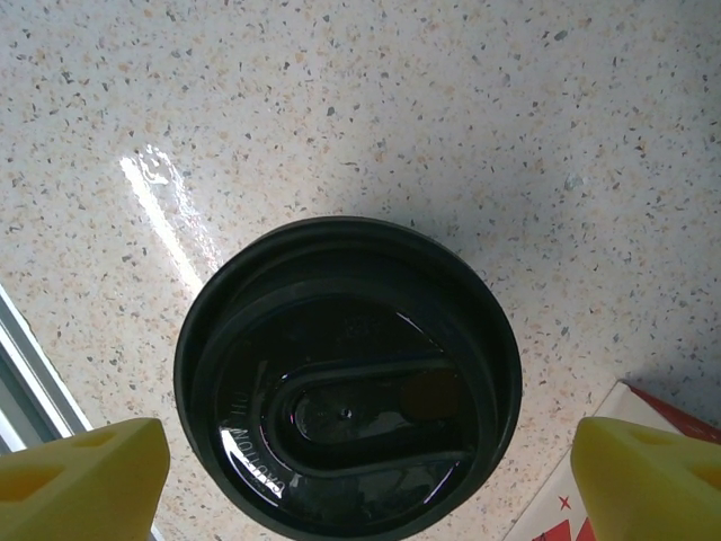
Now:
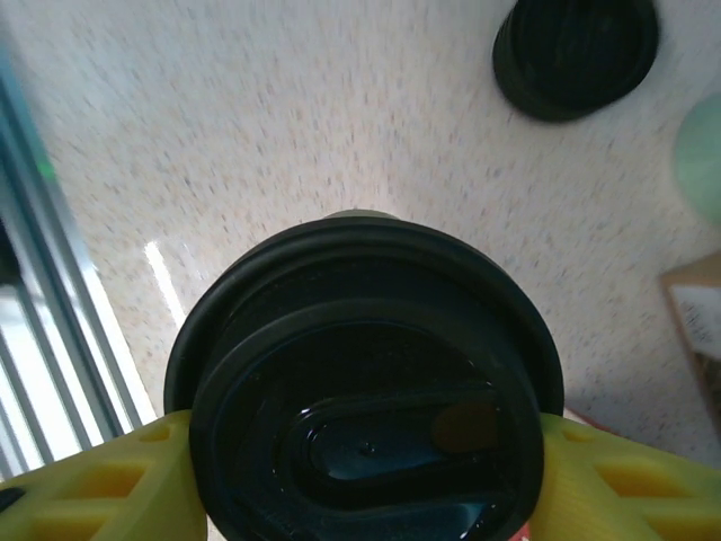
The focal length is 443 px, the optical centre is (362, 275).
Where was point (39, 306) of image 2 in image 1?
out of view
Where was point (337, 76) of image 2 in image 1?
out of view
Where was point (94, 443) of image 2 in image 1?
[9, 446]
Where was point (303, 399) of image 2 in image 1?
moved
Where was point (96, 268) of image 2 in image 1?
out of view
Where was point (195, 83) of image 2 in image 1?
out of view
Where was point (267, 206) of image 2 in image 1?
[194, 112]
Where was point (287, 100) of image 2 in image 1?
out of view
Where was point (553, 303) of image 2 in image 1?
[638, 247]
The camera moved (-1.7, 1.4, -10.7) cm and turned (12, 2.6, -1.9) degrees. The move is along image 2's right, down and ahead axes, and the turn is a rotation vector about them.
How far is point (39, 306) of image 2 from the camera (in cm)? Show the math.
Match in image 1: out of view, so can't triangulate
Estimated depth ~ 32.0 cm
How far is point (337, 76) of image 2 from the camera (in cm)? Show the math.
Match in image 1: out of view, so can't triangulate
Estimated depth ~ 31.6 cm
